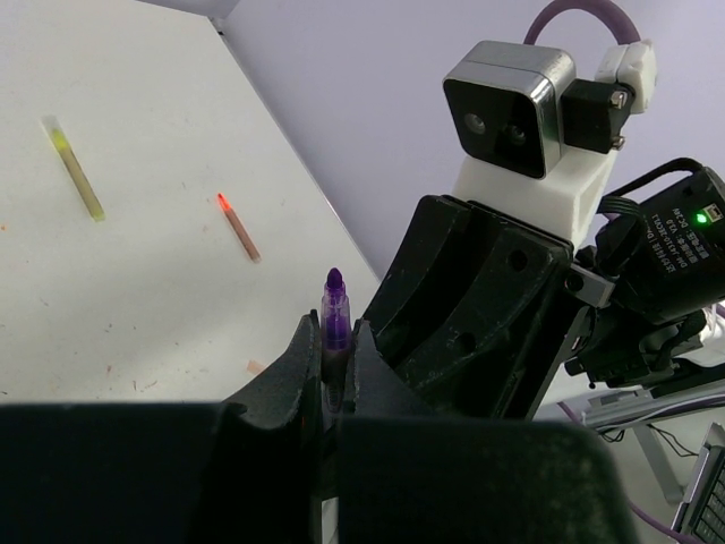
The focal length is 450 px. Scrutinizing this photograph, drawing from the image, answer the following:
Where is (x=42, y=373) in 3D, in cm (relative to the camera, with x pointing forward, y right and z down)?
(35.5, -25.8, 8.0)

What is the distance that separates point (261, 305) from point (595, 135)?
48.4cm

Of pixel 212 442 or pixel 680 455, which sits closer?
pixel 212 442

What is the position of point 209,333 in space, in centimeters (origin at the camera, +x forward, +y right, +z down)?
(49.6, -17.0, 6.6)

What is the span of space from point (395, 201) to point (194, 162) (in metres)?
0.375

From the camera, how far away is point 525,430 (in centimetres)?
3.5

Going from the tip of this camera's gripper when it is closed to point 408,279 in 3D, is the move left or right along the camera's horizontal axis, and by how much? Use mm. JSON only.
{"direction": "right", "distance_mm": 24}

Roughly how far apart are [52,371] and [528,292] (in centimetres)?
38.4

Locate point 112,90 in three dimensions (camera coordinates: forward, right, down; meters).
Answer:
(0.543, -0.307, -0.229)

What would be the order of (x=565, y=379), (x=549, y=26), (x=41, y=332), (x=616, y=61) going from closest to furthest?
(x=616, y=61), (x=41, y=332), (x=565, y=379), (x=549, y=26)

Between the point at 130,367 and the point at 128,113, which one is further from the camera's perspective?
the point at 128,113

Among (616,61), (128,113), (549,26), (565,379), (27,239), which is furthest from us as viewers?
(549,26)

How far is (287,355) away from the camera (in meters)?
0.108

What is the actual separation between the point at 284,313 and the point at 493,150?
471mm

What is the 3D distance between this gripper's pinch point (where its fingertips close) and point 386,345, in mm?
28

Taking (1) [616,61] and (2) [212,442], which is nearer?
(2) [212,442]

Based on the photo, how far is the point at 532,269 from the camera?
0.480 ft

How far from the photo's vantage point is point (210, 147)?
0.635 m

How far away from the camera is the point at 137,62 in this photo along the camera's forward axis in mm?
597

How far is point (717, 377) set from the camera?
419mm

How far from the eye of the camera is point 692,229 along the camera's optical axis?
0.185 meters

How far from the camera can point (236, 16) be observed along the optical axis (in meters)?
0.832

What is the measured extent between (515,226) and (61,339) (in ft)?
1.265

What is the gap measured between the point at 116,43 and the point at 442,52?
1.575 ft

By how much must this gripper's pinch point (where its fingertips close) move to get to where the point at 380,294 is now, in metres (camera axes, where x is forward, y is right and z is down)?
(0.028, 0.014, -0.010)

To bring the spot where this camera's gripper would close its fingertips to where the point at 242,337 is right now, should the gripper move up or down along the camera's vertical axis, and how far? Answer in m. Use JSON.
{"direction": "down", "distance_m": 0.057}

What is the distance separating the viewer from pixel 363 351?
11.0cm
